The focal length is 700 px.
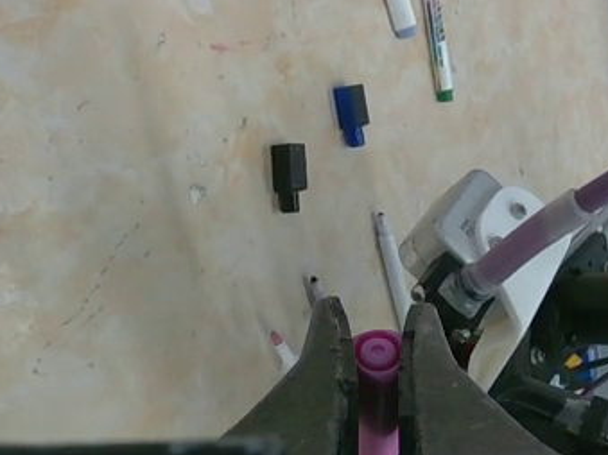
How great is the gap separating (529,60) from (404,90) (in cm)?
18.7

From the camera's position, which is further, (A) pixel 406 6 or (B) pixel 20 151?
(A) pixel 406 6

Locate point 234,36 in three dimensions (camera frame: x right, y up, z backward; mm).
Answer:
(-31, 88, -328)

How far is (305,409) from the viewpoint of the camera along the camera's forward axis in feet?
0.29

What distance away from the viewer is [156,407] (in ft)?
0.97

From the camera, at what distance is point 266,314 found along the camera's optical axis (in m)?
0.34

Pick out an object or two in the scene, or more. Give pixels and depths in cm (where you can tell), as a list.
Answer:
- small magenta pen cap (377, 400)
- black cap (287, 176): 33.7 cm
- blue cap (352, 113): 37.3 cm

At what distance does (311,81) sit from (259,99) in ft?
0.13

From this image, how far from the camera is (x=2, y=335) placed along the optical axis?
25.1 cm

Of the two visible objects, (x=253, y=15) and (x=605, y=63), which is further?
(x=605, y=63)

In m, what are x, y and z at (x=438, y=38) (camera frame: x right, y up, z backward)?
(0.086, 0.120, -0.440)

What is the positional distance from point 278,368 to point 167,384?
2.54 inches

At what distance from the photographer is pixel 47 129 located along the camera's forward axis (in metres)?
0.26

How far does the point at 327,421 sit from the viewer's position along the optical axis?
0.278 feet

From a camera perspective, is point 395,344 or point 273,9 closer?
point 395,344

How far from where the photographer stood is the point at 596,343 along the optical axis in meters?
0.56

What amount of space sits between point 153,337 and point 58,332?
0.133 ft

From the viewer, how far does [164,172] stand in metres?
0.30
